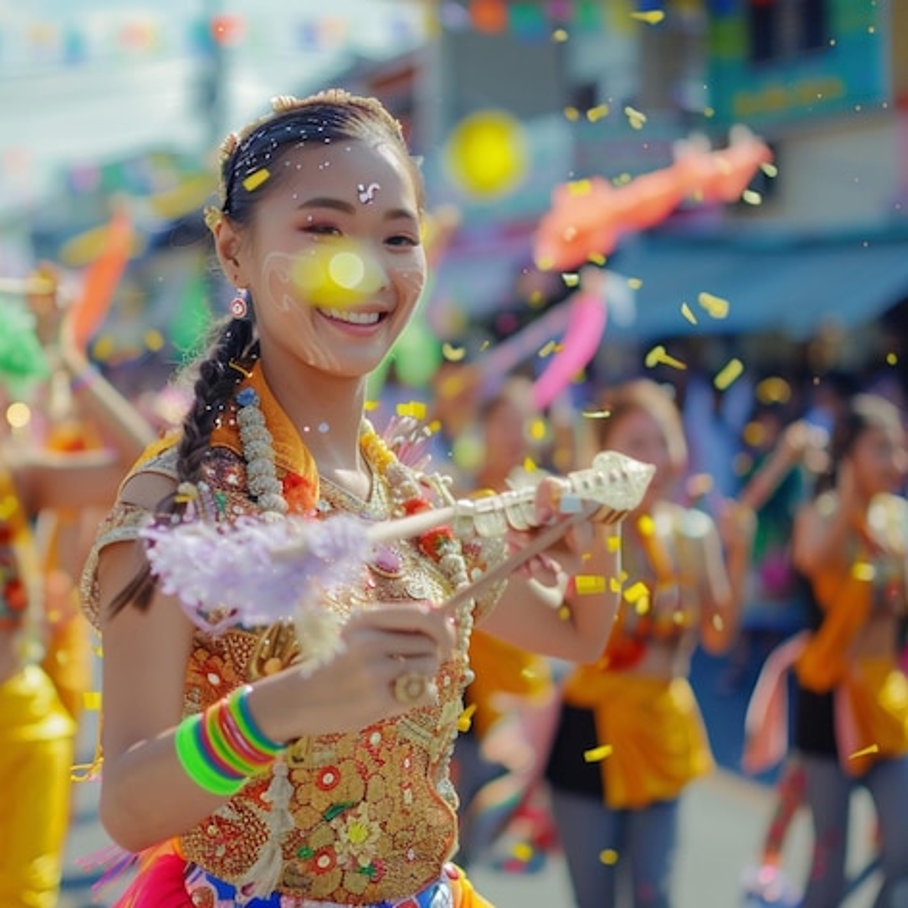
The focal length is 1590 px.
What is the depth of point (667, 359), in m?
2.645
